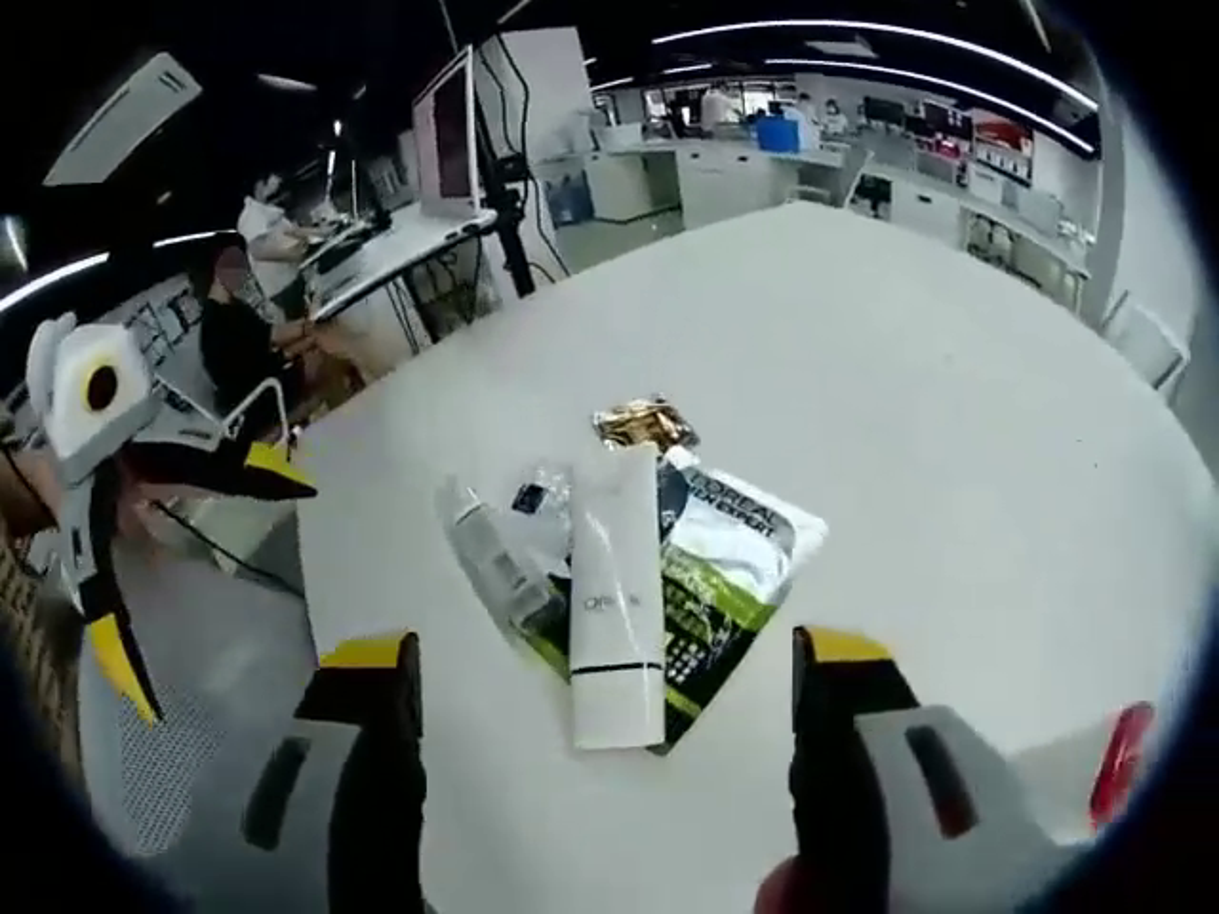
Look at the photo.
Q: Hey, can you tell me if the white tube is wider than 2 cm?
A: yes
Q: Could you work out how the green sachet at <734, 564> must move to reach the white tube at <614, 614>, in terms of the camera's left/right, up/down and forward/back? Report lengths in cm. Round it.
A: left by 7 cm / down by 1 cm / back by 4 cm
